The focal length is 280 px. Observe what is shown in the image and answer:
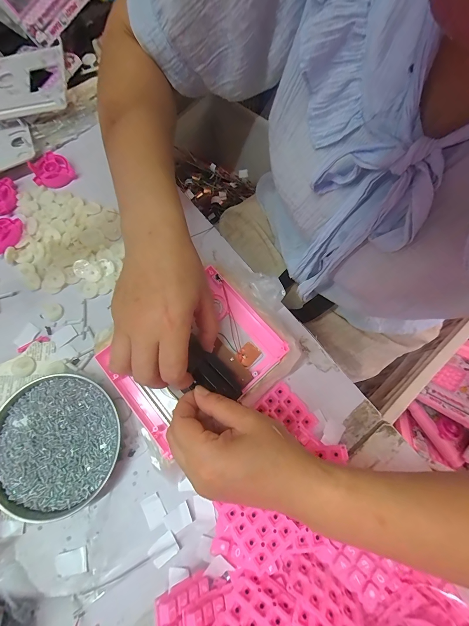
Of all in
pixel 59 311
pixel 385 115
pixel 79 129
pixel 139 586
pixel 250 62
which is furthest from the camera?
pixel 79 129

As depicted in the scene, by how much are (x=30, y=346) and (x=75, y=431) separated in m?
0.118

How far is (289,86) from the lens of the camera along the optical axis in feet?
0.792

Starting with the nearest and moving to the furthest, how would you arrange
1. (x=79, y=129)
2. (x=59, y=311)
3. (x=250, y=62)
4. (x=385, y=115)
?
(x=385, y=115) → (x=250, y=62) → (x=59, y=311) → (x=79, y=129)

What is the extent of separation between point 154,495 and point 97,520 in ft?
0.204

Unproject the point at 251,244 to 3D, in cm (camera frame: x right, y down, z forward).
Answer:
(2.6, -10.8, 44.6)

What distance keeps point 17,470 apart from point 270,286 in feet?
1.076

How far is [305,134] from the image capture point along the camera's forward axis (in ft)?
0.837

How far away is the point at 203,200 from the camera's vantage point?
78.5cm

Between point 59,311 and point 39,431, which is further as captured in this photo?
point 59,311

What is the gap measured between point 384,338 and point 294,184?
26.6 centimetres

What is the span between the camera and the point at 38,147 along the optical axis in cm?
42.0

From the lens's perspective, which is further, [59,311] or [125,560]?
[59,311]

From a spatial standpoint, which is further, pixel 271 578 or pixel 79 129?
pixel 79 129

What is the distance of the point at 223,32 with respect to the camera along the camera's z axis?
9.36 inches

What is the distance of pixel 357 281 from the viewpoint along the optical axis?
0.956ft

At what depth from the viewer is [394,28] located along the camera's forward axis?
0.165m

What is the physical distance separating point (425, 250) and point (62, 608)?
45.4cm

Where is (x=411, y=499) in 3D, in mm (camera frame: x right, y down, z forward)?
(116, 122, 189)

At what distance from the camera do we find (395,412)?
1.869ft

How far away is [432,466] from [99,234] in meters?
0.734

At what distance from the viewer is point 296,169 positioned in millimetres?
277

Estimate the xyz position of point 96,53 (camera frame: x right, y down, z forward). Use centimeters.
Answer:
(-23.9, -44.8, 48.1)
